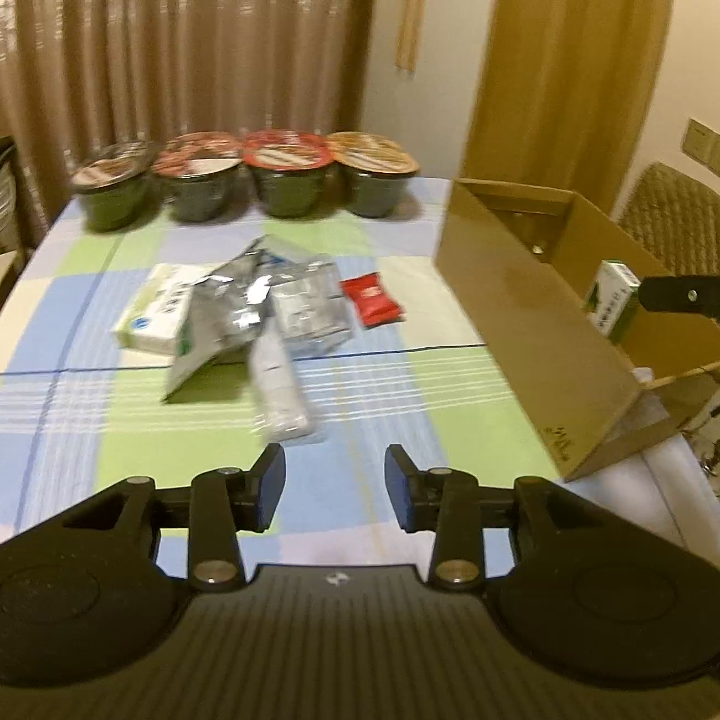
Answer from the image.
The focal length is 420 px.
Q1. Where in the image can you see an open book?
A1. I don't see the open book anywhere in the frame.

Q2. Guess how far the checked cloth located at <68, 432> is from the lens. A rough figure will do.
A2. roughly 12 inches

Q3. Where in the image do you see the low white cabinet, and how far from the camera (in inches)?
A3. This image doesn't seem to have a low white cabinet in it.

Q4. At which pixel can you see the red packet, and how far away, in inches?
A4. <373, 302>, 18 inches

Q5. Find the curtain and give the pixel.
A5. <152, 72>

